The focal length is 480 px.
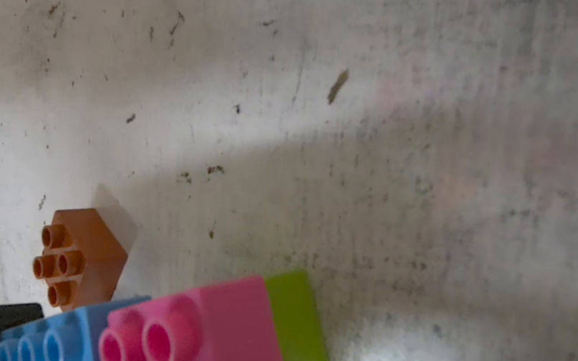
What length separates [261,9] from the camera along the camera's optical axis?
0.478 ft

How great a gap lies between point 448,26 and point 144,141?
106 millimetres

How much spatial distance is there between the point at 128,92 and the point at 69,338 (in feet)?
0.334

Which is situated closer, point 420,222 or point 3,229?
point 420,222

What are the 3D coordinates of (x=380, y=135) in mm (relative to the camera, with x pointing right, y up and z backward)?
(21, 10, -126)

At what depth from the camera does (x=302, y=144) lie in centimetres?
13.8

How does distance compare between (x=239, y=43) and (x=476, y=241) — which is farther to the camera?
(x=239, y=43)

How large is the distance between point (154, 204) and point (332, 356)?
3.19 inches

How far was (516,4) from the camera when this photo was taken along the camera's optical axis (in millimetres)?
111

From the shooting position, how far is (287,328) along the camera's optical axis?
12.4cm

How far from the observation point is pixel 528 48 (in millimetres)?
110

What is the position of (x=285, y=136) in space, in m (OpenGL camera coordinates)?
(-0.002, 0.011, -0.141)

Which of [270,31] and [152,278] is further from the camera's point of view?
[152,278]

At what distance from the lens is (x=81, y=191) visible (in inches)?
7.83

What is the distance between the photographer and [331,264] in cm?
13.3

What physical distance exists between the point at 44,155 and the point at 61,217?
51 mm

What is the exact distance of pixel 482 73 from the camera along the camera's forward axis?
0.115 metres
